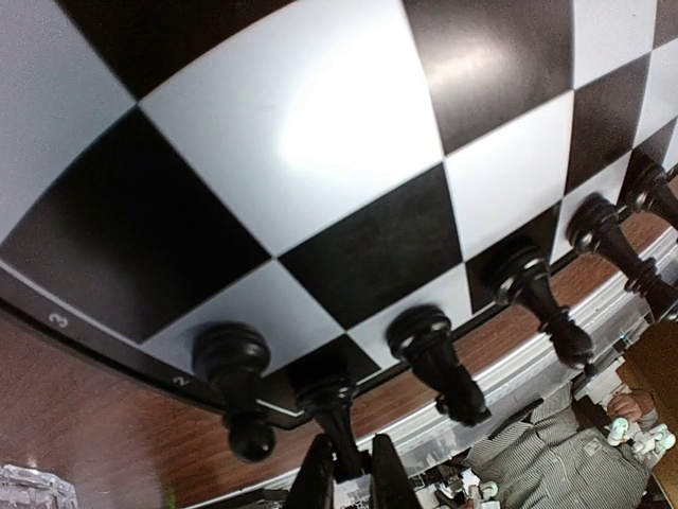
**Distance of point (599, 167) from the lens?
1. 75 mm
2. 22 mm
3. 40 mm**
1. 75 mm

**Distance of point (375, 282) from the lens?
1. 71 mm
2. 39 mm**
1. 71 mm

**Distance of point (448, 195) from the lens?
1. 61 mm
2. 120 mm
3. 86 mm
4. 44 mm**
1. 61 mm

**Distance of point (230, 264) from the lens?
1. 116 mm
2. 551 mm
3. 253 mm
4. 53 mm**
4. 53 mm

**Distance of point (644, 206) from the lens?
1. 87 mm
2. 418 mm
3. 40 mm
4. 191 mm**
1. 87 mm

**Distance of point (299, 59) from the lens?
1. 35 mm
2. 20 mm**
1. 35 mm

